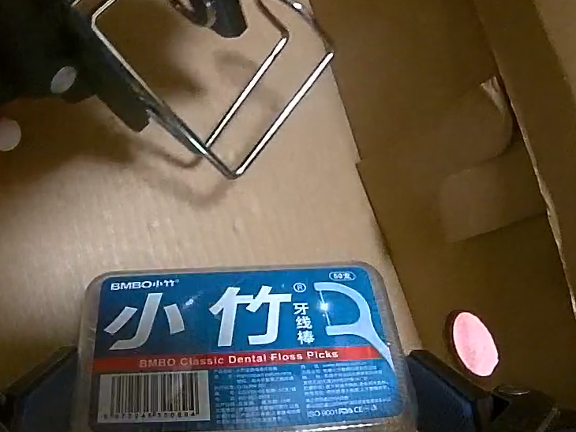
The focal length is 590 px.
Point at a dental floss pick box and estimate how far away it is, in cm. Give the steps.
Location: (243, 351)
Edge pixels: (71, 381), (407, 367)
Span in the image = √((407 - 71)² + (381 - 367)²) = 336 px
True span ≈ 6.7 cm
Distance from the camera = focal length × true span / span in the image = 590 × 6.7 / 336 = 11.8 cm
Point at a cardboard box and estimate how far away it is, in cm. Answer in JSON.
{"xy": [547, 3], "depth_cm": 11.4}
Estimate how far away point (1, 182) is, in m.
0.175
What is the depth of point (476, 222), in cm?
15.3
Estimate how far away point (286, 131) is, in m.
0.199
